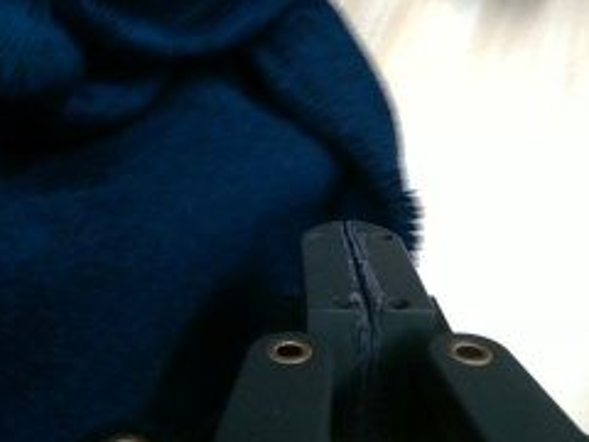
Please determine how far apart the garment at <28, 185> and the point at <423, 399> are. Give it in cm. 7.8 cm
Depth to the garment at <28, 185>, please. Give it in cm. 9.8 cm
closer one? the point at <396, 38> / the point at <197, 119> the point at <197, 119>
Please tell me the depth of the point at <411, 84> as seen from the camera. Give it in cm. 17.5 cm
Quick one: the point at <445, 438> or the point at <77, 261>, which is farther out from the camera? the point at <77, 261>
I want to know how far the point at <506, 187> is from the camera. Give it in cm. 16.7 cm
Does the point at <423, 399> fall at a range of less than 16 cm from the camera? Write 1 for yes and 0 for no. 1
